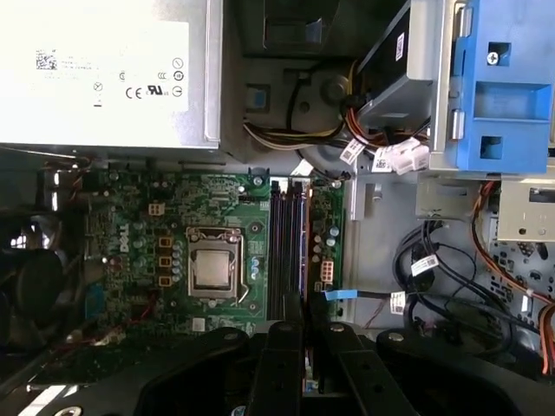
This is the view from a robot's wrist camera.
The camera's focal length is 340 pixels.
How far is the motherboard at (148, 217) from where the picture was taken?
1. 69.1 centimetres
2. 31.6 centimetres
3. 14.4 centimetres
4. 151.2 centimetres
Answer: 2.
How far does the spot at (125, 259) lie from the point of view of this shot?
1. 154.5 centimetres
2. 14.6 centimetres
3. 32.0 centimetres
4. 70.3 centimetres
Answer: 3.
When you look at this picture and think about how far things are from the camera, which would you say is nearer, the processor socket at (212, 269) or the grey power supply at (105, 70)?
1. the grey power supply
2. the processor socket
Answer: 1.
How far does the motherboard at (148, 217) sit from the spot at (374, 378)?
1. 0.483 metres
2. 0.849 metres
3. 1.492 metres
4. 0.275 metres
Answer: 4.
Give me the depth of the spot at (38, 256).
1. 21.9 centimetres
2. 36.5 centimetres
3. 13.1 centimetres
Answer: 1.
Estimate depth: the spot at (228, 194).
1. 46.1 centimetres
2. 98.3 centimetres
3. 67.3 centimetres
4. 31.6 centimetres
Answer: 4.
